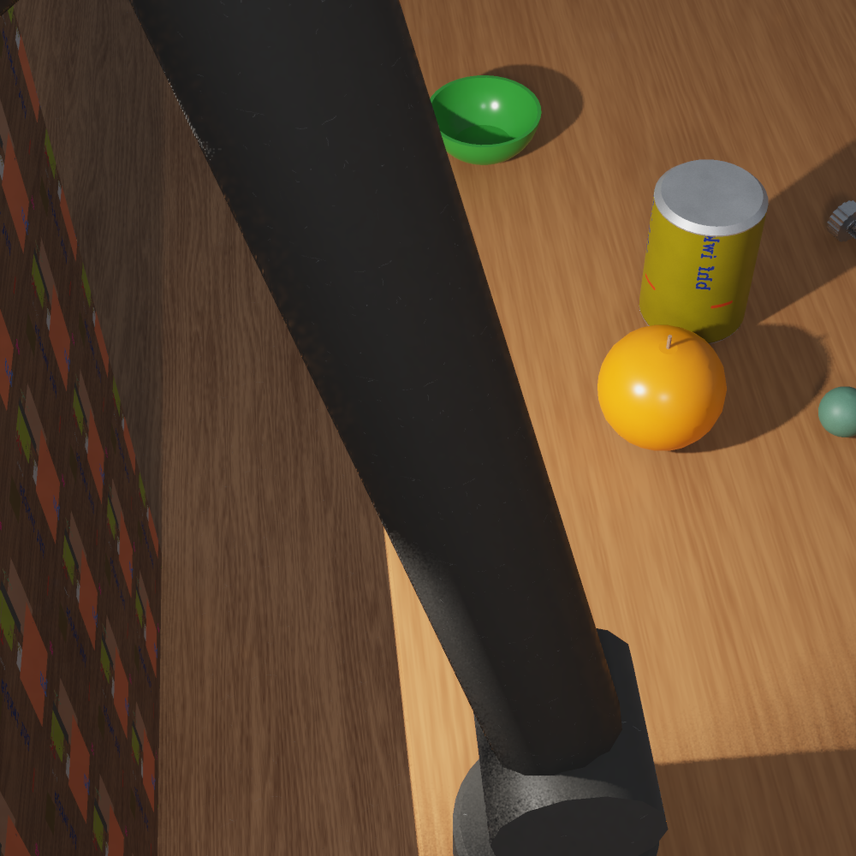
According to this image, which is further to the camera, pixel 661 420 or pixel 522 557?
pixel 661 420

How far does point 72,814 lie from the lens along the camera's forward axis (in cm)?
126.5

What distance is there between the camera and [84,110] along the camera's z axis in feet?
8.606

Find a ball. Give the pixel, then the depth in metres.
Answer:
[839, 412], 0.931 metres

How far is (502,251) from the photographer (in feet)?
3.518

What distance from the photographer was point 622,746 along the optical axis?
654 millimetres

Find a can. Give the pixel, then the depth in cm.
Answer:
[702,247], 93.4 cm

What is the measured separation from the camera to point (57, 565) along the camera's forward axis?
129.9cm

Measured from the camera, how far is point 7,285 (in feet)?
3.936

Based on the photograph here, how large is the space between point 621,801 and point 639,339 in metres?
0.357

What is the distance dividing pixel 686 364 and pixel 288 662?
3.595 ft

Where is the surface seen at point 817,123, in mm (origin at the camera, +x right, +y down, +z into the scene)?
(312, -243, 1162)

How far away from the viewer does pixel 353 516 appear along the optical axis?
79.95 inches

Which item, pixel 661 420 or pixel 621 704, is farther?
pixel 661 420

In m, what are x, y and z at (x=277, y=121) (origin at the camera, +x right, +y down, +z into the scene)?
(-0.037, -0.075, 0.355)

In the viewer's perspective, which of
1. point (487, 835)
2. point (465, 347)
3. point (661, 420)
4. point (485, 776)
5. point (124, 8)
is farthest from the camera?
point (124, 8)

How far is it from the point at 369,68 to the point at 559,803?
38.1 centimetres

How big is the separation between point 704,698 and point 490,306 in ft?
1.470

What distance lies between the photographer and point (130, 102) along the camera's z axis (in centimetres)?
263.7
